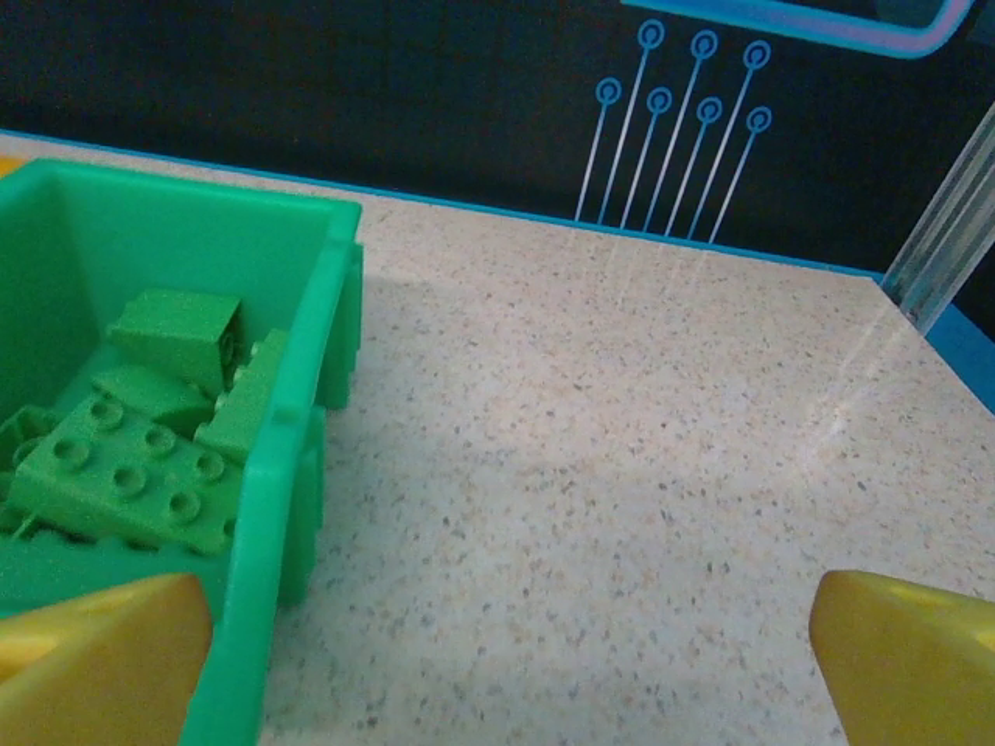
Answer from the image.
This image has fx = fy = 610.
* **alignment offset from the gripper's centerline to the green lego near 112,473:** Left by 108 mm, then down by 24 mm.
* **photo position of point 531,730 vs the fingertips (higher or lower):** Lower.
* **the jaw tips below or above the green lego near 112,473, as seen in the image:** Below.
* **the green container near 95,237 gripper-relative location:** Left by 157 mm, then up by 19 mm, then forward by 162 mm.
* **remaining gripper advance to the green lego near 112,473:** 68 mm.
